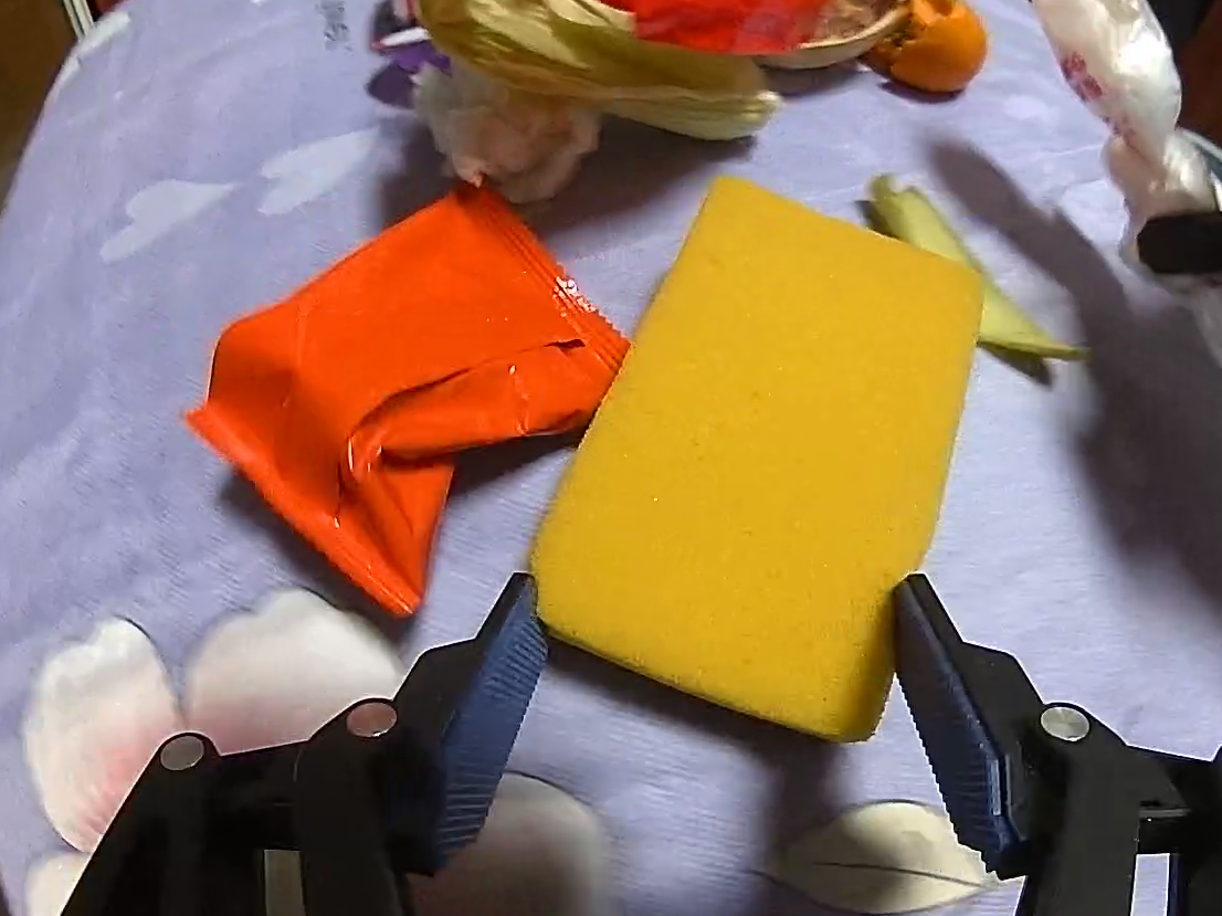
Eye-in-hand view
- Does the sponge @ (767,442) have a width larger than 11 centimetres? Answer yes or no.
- No.
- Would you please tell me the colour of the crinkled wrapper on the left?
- Bright orange-red
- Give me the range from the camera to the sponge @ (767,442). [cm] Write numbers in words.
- Thirteen centimetres.
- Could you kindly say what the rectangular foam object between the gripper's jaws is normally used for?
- It looks like a sponge, which is normally used for cleaning or wiping surfaces.
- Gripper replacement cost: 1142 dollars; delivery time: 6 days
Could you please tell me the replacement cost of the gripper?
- The gripper replacement cost is 1142 dollars.
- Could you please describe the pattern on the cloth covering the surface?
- The cloth has a floral pattern with large pale petals.
